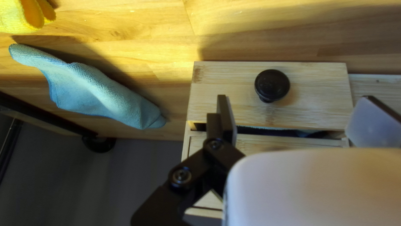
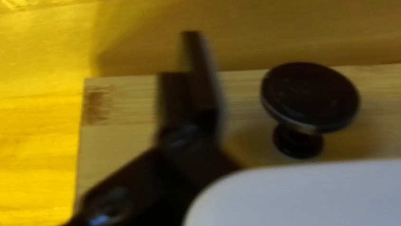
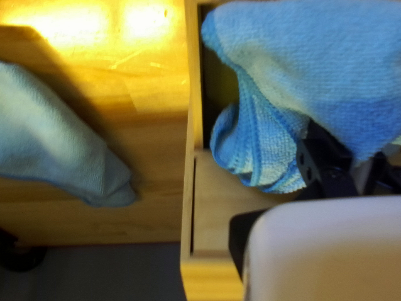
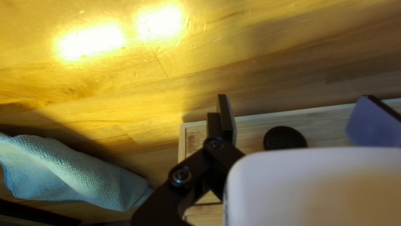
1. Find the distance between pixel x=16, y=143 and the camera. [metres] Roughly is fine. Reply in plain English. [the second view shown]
Close to 0.24 m.
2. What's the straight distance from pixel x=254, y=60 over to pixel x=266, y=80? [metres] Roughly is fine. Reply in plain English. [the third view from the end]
roughly 0.04 m
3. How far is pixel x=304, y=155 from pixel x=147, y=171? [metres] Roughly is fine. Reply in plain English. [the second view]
~0.09 m
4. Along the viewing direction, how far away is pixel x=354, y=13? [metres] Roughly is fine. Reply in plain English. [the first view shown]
Its depth is about 0.18 m.
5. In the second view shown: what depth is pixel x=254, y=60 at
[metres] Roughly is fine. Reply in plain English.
Maybe 0.22 m.
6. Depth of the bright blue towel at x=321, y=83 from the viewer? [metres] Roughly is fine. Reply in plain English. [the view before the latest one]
Looks like 0.11 m.
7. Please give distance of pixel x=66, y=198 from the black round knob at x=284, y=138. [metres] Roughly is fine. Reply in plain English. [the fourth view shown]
Just about 0.30 m.
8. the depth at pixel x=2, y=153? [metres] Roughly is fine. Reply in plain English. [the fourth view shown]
That's 0.25 m.
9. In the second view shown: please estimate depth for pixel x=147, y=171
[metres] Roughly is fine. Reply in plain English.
It's 0.10 m away.
